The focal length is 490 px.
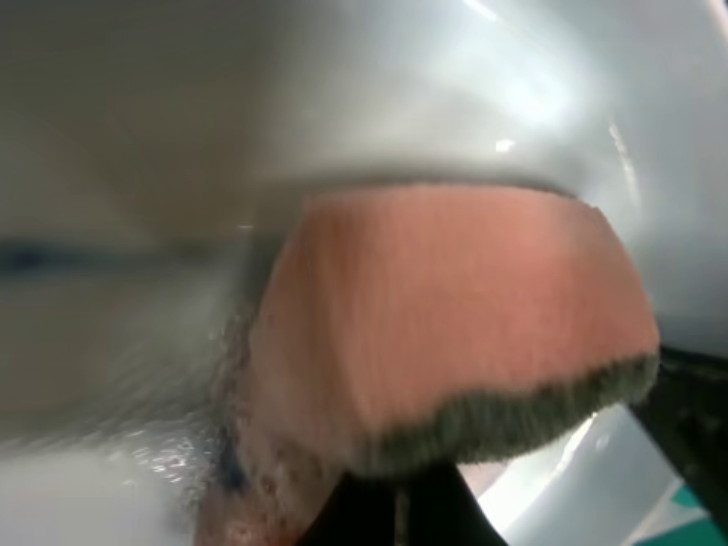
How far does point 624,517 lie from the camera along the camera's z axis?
0.118m

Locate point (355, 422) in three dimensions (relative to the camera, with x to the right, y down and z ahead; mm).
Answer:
(-1, 25, 82)

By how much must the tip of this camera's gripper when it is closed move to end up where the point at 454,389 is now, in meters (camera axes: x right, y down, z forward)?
(0.009, -0.014, -0.012)

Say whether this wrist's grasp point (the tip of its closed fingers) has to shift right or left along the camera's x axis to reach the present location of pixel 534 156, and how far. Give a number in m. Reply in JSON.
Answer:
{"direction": "right", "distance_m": 0.025}

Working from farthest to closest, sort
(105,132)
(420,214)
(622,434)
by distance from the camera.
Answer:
(622,434)
(420,214)
(105,132)

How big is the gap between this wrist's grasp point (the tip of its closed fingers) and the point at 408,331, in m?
0.027

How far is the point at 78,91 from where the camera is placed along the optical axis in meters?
0.061

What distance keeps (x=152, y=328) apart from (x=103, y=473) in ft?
0.098

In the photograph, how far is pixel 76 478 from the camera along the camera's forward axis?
8.8cm

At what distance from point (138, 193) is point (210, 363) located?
0.033m

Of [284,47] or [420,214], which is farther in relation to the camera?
[420,214]

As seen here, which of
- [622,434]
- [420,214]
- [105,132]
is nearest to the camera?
[105,132]

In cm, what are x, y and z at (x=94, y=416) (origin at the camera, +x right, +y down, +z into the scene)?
(-4.5, 2.4, 8.5)

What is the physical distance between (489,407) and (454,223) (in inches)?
1.27

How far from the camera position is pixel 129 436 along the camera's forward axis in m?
0.090

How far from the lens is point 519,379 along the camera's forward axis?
0.084 m

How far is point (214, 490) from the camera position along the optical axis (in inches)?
3.83

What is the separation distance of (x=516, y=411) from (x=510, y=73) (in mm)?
56

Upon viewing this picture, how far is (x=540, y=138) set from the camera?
86 mm

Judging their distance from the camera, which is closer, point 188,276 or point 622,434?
point 188,276

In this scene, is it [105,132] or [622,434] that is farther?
[622,434]

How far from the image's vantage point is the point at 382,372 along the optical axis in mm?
82

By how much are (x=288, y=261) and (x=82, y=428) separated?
44mm

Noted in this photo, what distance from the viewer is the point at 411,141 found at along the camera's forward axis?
0.080 metres

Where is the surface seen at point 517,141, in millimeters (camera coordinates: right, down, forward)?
(27, -23, 85)

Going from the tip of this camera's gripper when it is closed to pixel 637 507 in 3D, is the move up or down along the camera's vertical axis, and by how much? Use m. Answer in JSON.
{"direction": "down", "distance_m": 0.024}

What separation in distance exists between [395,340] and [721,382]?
6.5 centimetres
